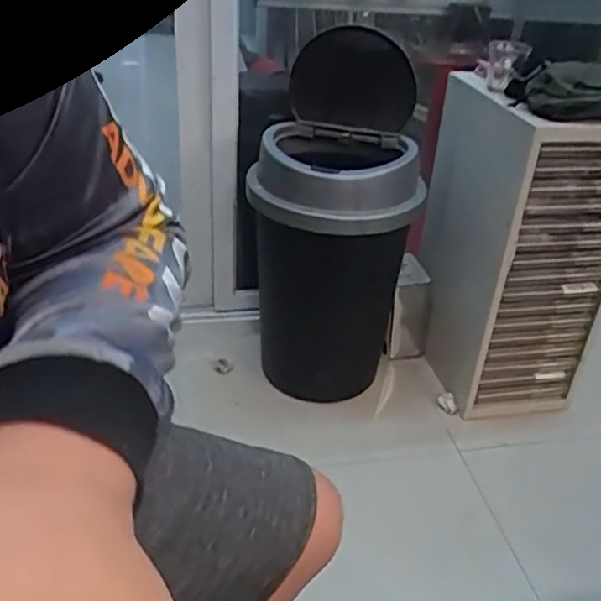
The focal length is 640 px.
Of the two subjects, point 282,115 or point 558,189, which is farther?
point 282,115

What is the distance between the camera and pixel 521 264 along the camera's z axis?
134.8cm

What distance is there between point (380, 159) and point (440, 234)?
0.834 feet

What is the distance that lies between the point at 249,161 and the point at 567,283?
2.403ft

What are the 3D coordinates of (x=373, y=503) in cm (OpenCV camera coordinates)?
(15.7, 43.9, 137.9)

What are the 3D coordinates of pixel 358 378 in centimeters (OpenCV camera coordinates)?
(14.0, 18.6, 152.3)

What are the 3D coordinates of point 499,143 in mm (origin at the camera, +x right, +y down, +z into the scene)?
(373, -294, 1189)

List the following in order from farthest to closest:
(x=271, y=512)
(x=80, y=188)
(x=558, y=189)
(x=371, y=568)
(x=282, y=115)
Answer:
(x=282, y=115) → (x=371, y=568) → (x=558, y=189) → (x=271, y=512) → (x=80, y=188)

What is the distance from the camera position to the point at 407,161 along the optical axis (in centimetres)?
126.7

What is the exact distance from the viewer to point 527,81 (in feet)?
3.75

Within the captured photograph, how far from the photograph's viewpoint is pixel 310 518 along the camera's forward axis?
0.64 meters

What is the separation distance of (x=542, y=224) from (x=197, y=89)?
2.506 feet

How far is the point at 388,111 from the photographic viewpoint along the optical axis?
1277mm

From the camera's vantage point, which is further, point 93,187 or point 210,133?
point 210,133

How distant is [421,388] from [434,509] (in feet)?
1.08

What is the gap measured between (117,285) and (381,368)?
135.7cm

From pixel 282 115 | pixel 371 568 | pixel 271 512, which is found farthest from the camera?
pixel 282 115

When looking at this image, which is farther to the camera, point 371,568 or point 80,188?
point 371,568

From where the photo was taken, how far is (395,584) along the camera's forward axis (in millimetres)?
1271

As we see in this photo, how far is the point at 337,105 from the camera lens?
1333mm

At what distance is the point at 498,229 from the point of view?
122.4 cm

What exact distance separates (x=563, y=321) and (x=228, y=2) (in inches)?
37.84

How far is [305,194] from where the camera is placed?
122.2 centimetres
